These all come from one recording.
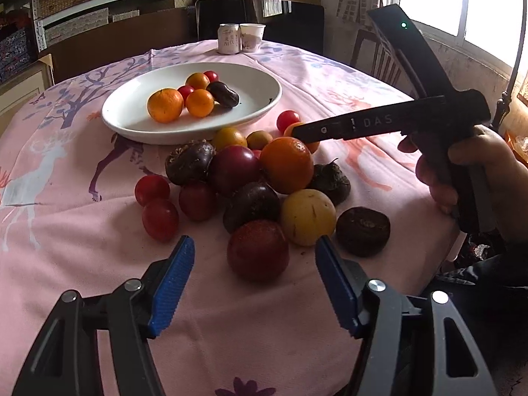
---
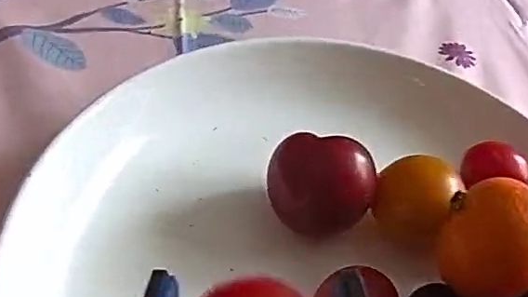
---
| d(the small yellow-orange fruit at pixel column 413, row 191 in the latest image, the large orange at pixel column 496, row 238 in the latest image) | 4.3 centimeters |
